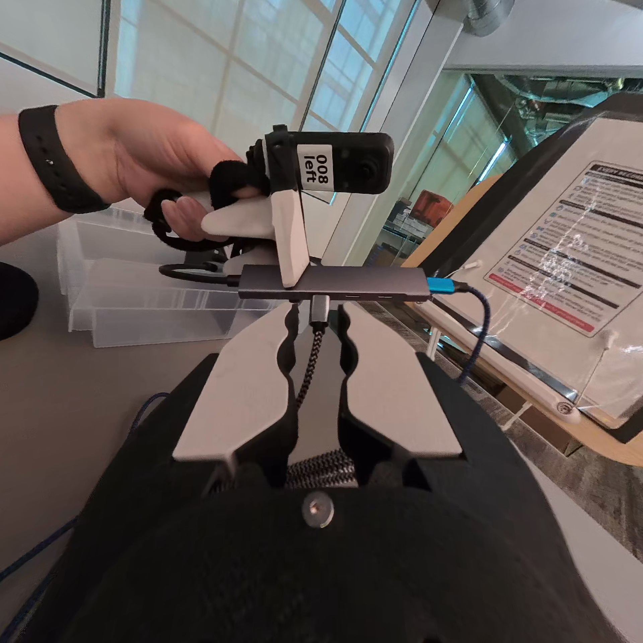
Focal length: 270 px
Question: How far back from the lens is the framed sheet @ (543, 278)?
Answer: About 32.0cm

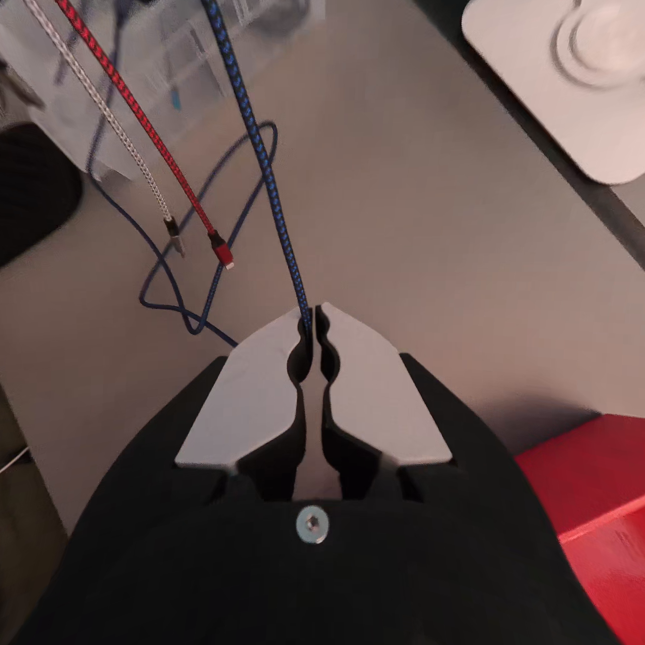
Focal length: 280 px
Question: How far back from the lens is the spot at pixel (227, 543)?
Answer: About 4.7cm

